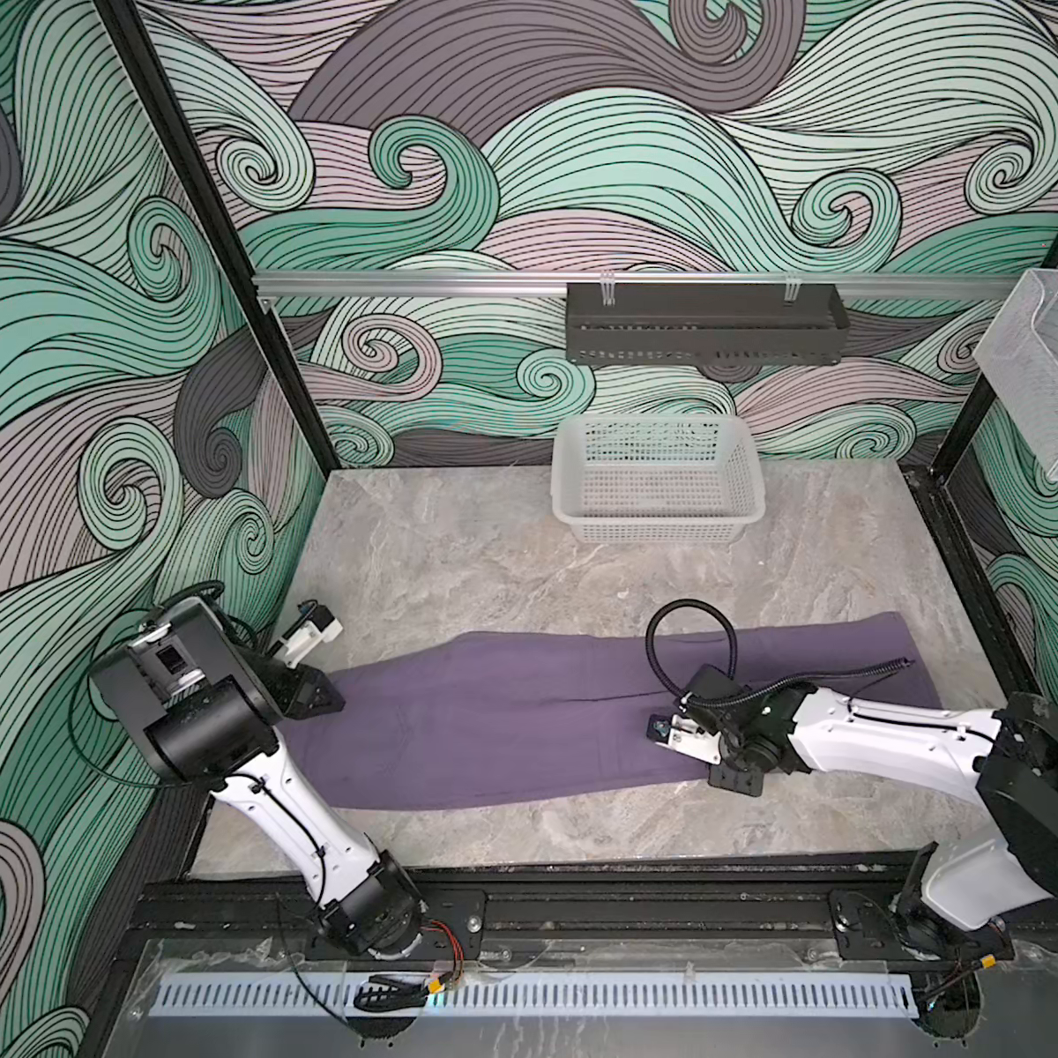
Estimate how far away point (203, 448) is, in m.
0.900
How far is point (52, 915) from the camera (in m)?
0.653
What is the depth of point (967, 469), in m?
1.203
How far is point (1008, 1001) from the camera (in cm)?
70.5
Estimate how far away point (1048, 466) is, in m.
0.829
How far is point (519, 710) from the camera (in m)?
0.918
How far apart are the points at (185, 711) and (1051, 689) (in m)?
1.124
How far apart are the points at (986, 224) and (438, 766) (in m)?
1.085
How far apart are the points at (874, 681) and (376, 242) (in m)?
0.886
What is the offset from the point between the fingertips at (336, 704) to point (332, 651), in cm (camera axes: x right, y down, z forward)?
-3.3, -6.3, 6.5
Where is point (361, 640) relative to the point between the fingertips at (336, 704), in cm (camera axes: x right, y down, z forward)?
0.5, -7.6, 8.2
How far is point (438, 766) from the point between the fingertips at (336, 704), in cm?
18.2
